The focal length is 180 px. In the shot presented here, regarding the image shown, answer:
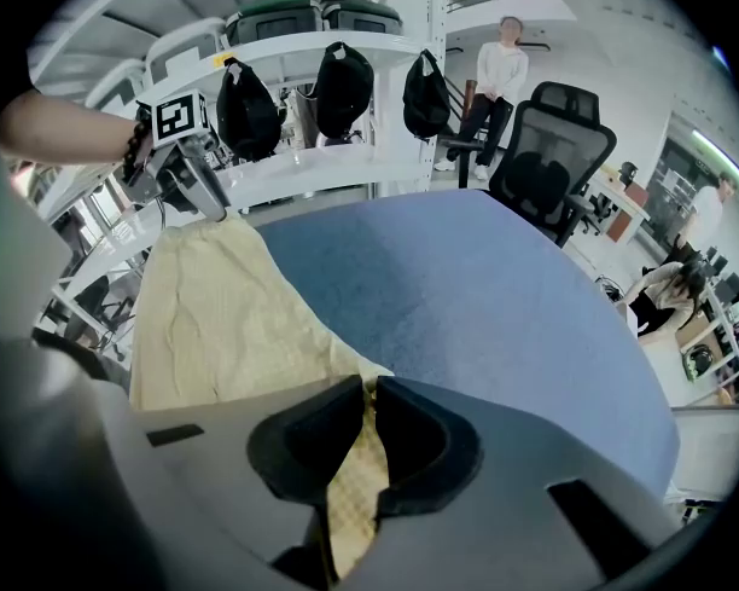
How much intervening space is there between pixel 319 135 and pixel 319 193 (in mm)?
389

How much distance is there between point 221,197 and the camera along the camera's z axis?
0.756 ft

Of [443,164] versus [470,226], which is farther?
[443,164]

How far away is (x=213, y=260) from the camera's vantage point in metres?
0.18

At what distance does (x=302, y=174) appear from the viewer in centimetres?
51.0

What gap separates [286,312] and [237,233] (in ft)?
0.49

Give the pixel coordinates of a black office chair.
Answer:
[554, 148]

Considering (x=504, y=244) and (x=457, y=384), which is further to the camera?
(x=504, y=244)

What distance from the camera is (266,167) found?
0.62 meters

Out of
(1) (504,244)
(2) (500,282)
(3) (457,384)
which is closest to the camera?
(3) (457,384)

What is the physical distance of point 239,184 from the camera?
50.8cm

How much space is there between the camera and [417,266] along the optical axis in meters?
0.19

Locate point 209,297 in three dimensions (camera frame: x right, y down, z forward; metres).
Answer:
(-0.170, 0.004, 0.158)

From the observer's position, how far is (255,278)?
16.8 centimetres

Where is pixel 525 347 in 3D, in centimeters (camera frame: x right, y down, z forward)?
(13.8, 4.7, 13.0)

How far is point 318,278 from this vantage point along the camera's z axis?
18.9 centimetres

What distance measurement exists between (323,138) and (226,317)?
128.6 cm

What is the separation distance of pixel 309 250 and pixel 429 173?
0.65 metres
